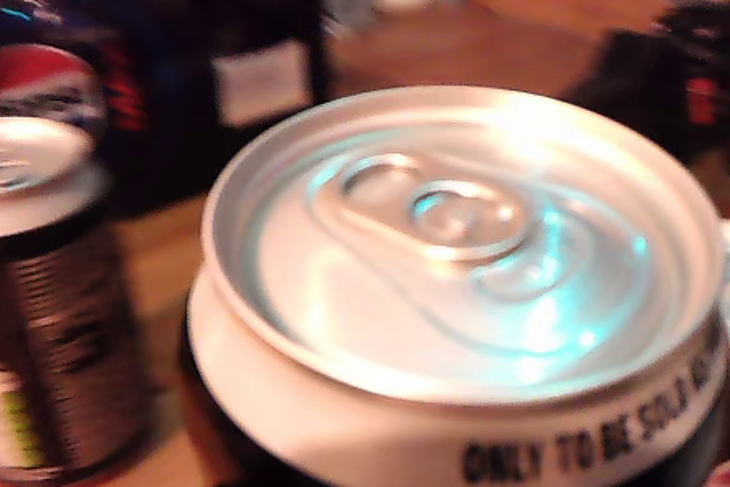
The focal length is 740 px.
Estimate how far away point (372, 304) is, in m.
0.07
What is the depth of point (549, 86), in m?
0.62
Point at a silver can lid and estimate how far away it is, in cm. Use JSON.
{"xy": [436, 245], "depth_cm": 6.9}
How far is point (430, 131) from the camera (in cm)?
8.9
